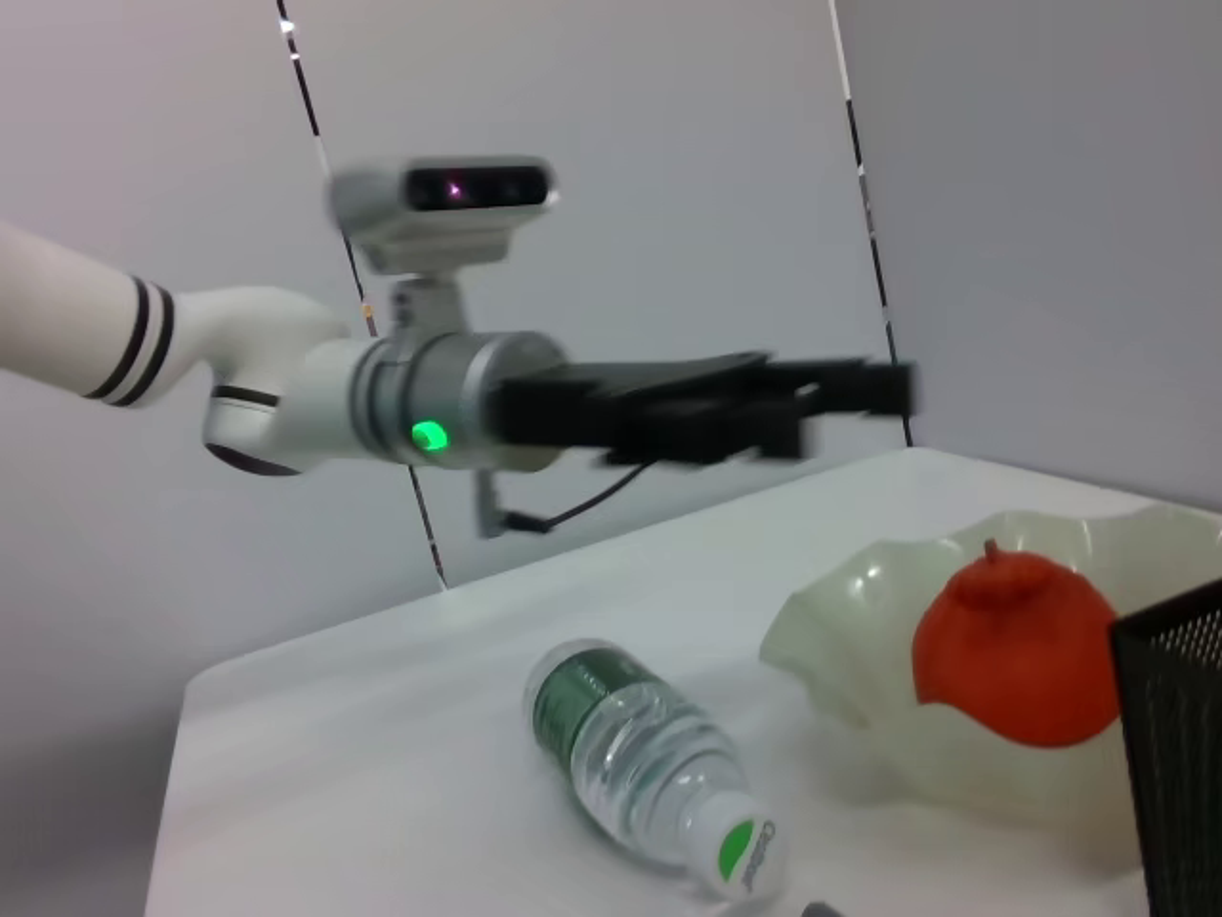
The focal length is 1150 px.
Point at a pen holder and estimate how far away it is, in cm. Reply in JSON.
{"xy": [1175, 747], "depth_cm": 29.9}
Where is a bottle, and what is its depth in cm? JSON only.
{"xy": [650, 767], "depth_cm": 42.6}
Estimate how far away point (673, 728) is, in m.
0.436
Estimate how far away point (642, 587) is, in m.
0.780
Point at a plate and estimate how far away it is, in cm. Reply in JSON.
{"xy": [860, 633], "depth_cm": 53.9}
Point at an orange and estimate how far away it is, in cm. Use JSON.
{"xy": [1012, 652], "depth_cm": 46.0}
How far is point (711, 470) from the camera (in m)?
0.942
